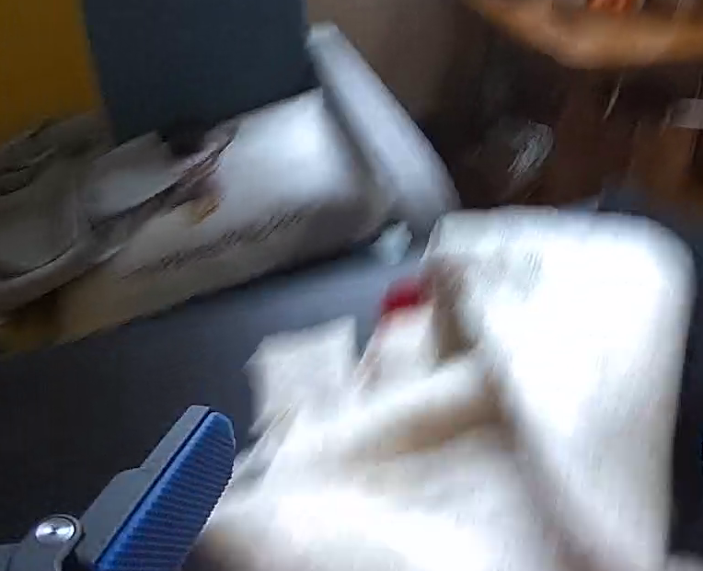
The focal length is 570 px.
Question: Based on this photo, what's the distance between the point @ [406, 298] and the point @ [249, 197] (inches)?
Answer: 15.1

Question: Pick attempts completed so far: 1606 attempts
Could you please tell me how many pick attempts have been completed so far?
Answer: 1606 attempts

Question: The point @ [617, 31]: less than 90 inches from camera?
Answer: yes

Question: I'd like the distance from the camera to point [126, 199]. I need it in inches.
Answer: 29.8

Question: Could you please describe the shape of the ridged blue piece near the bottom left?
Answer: It is a long, narrow shape with a rounded tip.

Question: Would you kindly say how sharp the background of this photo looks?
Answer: The background is quite blurry, as though the camera was moving.

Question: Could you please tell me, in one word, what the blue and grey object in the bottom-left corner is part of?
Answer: Gripper

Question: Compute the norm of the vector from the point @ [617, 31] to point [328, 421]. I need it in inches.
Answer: 41.9

